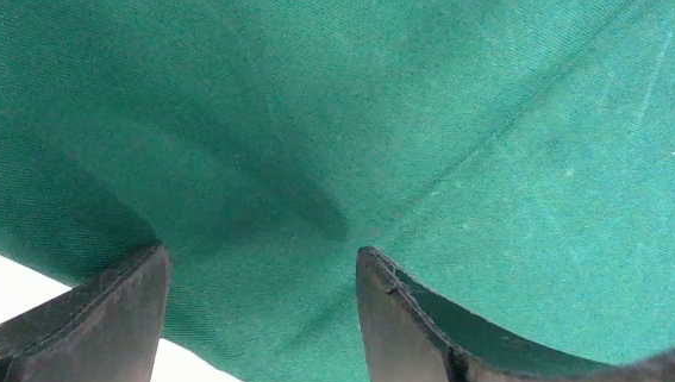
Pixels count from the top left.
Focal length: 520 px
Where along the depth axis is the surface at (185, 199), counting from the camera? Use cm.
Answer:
About 13.6 cm.
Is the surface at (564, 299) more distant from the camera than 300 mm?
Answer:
nope
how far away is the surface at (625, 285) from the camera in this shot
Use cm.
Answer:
It's 20.0 cm away.
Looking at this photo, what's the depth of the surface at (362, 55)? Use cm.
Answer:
I'd say 14.2 cm.
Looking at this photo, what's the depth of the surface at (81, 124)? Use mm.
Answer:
Looks like 119 mm.
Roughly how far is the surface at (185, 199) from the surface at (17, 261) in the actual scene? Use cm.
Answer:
Close to 4.7 cm.
